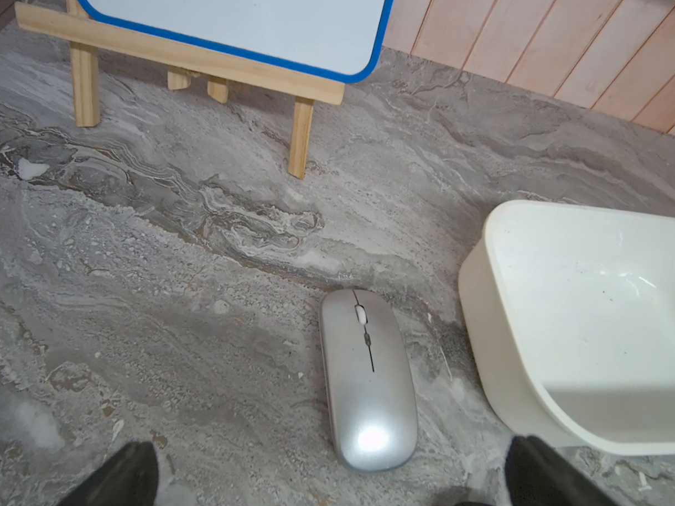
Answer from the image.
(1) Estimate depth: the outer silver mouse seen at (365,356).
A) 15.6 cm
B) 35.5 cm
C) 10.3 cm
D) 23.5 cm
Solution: D
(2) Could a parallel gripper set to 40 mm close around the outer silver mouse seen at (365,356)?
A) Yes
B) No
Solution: B
